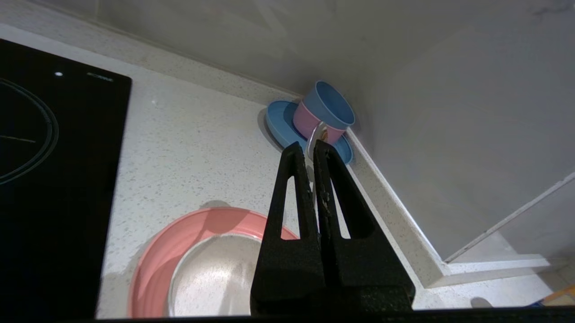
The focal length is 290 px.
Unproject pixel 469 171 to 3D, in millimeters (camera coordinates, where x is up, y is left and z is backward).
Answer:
(-8, -259, -409)

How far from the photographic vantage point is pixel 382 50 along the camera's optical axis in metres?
0.595

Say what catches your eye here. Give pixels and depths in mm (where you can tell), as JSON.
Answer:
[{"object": "pink plate", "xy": [166, 242], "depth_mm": 278}, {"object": "black cooktop", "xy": [53, 179], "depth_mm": 280}, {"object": "cream bowl", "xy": [215, 278], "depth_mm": 282}, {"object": "slim shiny metal utensil", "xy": [314, 133]}, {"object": "blue saucer", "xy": [287, 123], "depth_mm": 605}]

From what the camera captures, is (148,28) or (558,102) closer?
(558,102)

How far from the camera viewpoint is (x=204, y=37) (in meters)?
0.518

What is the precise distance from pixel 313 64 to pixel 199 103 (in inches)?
10.17

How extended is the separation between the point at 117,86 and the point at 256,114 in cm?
24.6

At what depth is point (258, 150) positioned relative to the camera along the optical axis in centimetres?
49.8

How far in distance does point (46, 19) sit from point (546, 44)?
0.673 meters

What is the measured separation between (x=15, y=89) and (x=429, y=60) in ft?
1.910

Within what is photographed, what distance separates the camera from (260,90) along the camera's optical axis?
0.609 meters

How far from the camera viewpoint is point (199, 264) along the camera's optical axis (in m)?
0.264

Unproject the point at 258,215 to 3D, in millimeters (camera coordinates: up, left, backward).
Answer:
(-59, 32, -349)

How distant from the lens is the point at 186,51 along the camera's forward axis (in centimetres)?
52.7

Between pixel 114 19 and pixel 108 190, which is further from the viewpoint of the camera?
pixel 114 19

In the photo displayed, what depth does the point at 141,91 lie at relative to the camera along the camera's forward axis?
1.498 ft

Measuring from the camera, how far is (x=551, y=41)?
35.1 centimetres

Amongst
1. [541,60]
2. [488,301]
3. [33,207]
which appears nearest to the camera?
[33,207]
